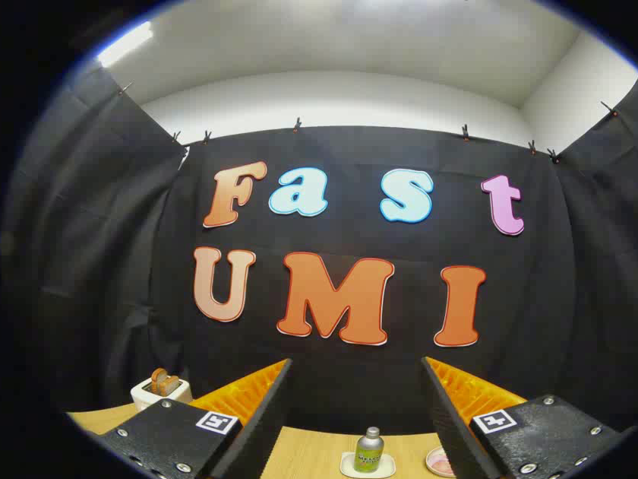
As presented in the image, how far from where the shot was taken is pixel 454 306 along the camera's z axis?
25.68 inches

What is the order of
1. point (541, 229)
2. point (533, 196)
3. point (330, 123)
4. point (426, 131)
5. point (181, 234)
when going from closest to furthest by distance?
point (541, 229) < point (533, 196) < point (426, 131) < point (181, 234) < point (330, 123)

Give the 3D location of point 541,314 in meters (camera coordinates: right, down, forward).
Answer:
(0.746, 0.279, 0.552)

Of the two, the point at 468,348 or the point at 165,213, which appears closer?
the point at 468,348

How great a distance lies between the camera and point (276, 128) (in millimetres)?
1160

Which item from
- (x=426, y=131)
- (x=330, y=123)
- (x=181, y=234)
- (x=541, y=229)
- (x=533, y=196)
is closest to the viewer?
(x=541, y=229)

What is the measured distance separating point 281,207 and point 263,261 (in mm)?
240

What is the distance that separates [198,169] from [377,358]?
4.130ft

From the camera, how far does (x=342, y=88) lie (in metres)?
1.669

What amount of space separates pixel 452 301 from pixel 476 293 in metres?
0.089

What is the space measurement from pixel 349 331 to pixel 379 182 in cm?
59.1

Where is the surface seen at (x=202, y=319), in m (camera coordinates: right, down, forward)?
(-0.475, 0.344, 0.863)

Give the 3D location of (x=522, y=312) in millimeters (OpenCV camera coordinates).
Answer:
(661, 268, 583)

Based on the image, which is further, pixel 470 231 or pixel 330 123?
pixel 330 123

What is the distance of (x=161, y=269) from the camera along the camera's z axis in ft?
3.171

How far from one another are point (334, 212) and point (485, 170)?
635 mm

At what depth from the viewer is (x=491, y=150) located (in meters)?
0.824

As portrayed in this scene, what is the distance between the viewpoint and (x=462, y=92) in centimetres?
163.9

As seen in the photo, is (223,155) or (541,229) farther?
(223,155)

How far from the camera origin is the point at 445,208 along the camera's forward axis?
0.768m

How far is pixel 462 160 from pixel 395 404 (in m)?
1.056

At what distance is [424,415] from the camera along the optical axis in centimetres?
55.4

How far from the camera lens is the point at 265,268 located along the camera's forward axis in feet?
2.754
